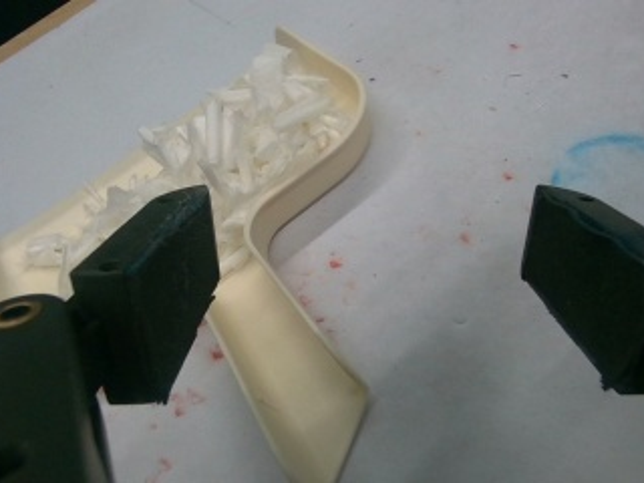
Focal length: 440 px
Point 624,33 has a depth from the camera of 169 mm.
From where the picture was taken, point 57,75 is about 305 mm away.
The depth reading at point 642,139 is 143 mm.
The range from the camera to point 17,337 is 69 mm.
